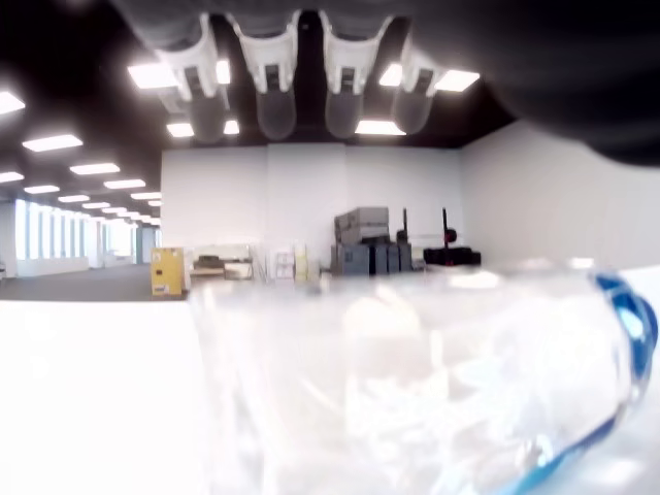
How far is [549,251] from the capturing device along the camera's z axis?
5.024 metres

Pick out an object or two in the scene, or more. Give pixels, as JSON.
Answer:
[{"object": "bottle", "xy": [413, 393]}]

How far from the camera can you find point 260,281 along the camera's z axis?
6.604 meters
